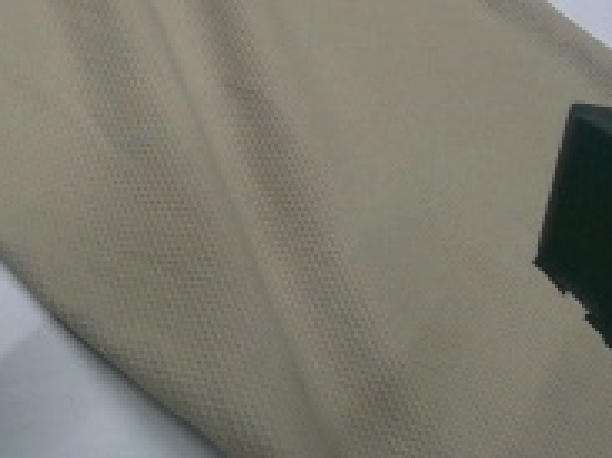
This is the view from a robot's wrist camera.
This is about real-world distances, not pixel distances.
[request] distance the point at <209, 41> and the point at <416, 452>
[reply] around 98 mm
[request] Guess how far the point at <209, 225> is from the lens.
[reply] around 137 mm
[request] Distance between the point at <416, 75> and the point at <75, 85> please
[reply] around 82 mm
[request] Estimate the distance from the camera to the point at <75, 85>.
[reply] around 146 mm
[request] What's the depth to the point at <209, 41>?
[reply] around 165 mm
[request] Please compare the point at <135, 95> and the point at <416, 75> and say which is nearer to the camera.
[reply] the point at <135, 95>
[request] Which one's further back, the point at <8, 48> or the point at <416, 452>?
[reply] the point at <8, 48>
